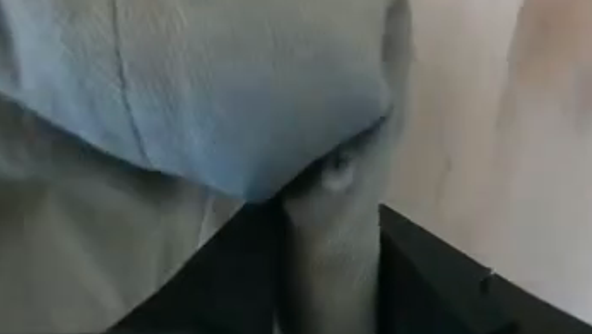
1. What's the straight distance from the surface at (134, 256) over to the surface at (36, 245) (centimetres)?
Close to 2.0 cm.
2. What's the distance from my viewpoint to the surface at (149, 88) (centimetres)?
The depth is 9.1 cm.
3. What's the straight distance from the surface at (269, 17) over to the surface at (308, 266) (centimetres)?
Straight line: 4.1 cm.
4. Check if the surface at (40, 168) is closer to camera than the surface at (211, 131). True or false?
False
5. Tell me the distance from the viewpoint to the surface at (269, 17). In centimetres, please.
The surface at (269, 17) sits about 9.0 cm away.
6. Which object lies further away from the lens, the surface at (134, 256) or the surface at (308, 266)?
The surface at (134, 256) is the more distant one.
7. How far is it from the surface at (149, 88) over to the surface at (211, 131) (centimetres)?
I get 1.2 cm.
